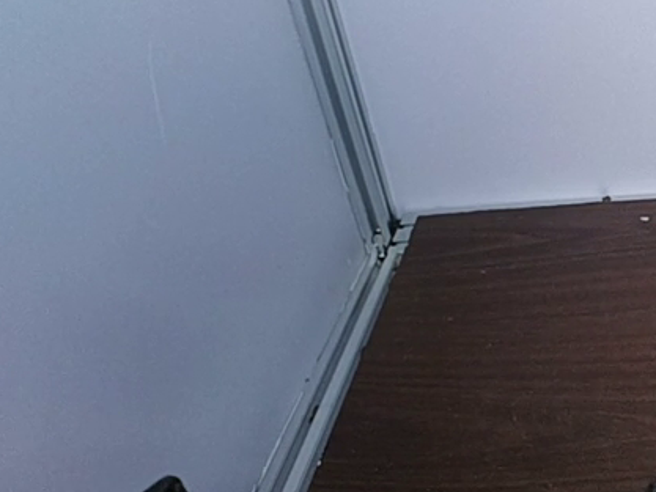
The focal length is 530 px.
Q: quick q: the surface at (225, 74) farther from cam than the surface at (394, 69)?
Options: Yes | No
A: No
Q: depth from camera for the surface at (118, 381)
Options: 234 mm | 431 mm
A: 234 mm
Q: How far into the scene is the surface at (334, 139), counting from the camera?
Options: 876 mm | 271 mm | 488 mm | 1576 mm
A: 488 mm
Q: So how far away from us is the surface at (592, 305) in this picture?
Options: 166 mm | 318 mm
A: 318 mm
